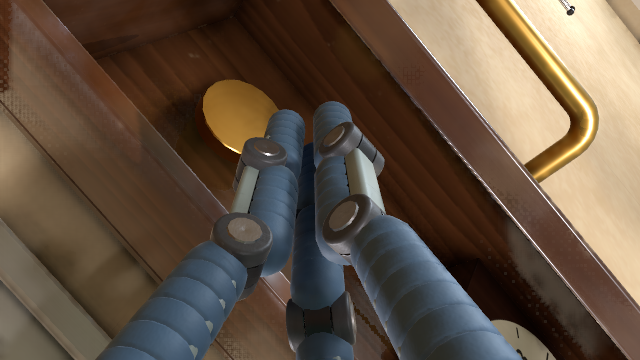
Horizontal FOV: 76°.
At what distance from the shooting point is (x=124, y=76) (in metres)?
0.367

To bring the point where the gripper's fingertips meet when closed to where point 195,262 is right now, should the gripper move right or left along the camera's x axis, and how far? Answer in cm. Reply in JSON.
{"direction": "left", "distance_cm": 2.3}

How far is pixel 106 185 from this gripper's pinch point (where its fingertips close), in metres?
0.180

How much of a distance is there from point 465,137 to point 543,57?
0.045 meters

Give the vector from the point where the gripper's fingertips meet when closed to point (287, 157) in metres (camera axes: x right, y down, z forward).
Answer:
(-0.008, 0.006, -0.027)

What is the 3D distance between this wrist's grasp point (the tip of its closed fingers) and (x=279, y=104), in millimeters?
311

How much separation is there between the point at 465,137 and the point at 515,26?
0.048 m

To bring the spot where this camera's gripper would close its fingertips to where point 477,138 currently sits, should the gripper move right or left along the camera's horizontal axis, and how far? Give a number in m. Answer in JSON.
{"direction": "right", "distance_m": 0.063}

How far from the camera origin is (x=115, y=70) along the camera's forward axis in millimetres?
365

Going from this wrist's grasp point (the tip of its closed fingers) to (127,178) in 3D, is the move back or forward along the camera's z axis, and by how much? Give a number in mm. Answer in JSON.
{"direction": "forward", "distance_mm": 91}

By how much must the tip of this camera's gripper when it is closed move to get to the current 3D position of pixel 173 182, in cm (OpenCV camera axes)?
(-7.9, 1.5, 6.5)

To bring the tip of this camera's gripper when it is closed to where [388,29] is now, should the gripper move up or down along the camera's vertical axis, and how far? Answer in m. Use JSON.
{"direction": "up", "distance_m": 0.042}

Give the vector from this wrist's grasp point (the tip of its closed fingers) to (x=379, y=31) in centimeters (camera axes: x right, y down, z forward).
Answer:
(2.6, -4.2, -1.2)

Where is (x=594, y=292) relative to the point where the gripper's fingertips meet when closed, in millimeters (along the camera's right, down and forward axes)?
(111, 58, -5)

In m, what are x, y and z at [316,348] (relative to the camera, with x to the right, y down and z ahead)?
(-0.001, 0.044, 0.107)

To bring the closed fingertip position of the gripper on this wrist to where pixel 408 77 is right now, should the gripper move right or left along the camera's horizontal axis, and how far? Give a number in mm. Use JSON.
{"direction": "right", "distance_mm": 37}

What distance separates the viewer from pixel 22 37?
0.239 meters

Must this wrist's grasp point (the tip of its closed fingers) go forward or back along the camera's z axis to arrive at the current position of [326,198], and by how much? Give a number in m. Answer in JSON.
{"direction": "back", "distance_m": 0.056}

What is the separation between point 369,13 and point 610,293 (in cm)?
14.3

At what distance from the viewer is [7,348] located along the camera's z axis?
0.792 ft
